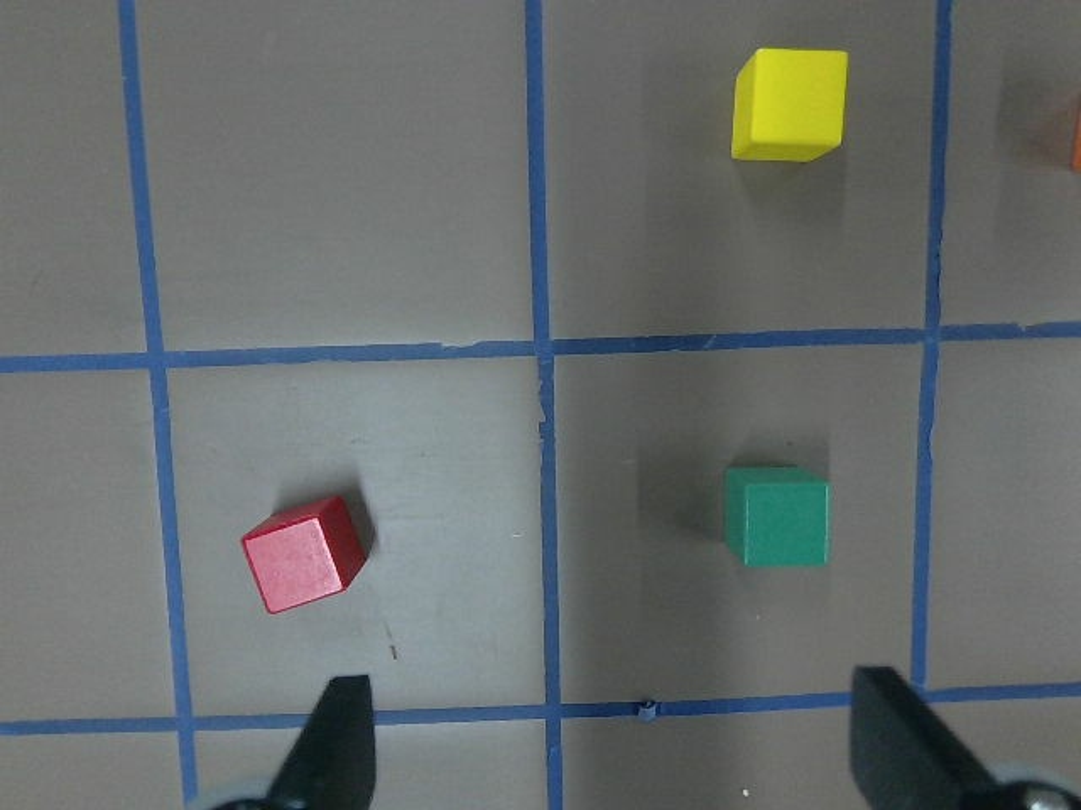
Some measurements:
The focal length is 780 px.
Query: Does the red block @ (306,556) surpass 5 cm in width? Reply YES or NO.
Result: YES
